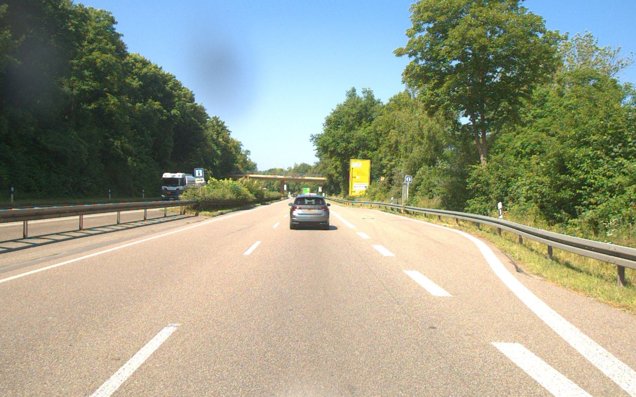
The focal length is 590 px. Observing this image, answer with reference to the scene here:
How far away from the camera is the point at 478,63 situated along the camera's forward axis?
27.6 metres

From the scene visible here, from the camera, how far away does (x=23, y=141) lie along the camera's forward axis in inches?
1963

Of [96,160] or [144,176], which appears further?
[144,176]

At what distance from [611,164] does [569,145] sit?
5.04 ft

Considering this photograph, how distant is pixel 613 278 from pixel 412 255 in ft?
18.0

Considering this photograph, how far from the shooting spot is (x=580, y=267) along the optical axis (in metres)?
12.0

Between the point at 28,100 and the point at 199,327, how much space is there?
162ft

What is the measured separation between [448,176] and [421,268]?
2569 centimetres

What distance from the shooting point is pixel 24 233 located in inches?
697

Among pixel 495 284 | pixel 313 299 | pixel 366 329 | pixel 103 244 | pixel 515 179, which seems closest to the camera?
pixel 366 329

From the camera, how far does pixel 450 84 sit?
28.0m

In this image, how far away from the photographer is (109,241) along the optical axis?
1840 cm

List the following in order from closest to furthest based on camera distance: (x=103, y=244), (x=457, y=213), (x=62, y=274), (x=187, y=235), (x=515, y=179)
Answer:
(x=62, y=274) < (x=103, y=244) < (x=187, y=235) < (x=515, y=179) < (x=457, y=213)

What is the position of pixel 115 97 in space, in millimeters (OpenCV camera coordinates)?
(-24267, -11475, 70556)

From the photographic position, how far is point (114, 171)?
7247 centimetres

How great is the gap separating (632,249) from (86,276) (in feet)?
30.7

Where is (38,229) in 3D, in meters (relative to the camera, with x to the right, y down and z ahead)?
(-9.11, 0.95, 19.22)

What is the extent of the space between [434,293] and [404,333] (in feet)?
9.13

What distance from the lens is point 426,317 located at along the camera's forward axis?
24.6 ft

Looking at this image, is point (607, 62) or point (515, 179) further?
point (607, 62)

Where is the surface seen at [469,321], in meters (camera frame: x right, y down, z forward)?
(1.88, 1.46, 7.28)

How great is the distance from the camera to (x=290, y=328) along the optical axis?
6791mm

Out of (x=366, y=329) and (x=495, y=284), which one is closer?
(x=366, y=329)
